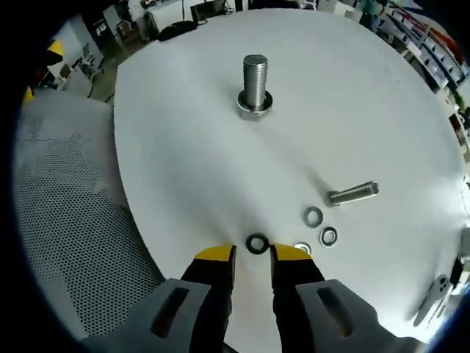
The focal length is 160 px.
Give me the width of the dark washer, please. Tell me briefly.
The dark washer: about 1.9 cm.
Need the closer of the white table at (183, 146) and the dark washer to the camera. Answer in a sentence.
The dark washer is closer.
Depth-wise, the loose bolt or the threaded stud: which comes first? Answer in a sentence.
The nearer one is the loose bolt.
